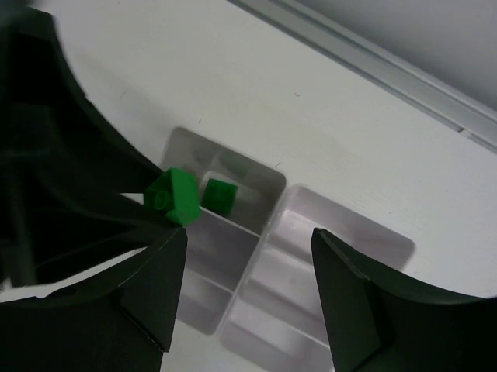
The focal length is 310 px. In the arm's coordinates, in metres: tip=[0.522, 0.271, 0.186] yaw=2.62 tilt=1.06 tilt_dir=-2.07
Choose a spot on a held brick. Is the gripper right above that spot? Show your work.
Held brick: pixel (175, 195)
Where the gripper would land: (257, 244)
Error right in the image ≈ -0.046 m
Error up in the image ≈ 0.026 m
Image right, in the arm's axes = (cos(yaw), sin(yaw)) = (cos(2.62), sin(2.62)) = (-0.867, 0.498)
Image up, in the arm's axes = (-sin(yaw), cos(yaw)) = (-0.498, -0.867)
Move = error right × image right + error up × image up = -0.046 × (-0.867, 0.498) + 0.026 × (-0.498, -0.867) = (0.027, -0.045) m
Target = tip + move = (0.522, 0.271) + (0.027, -0.045) = (0.549, 0.226) m
Distance to move = √(0.027² + (-0.045)²) = 0.052 m
Lined up (within 0.02 m)? 0.052 ≥ 0.02, so no
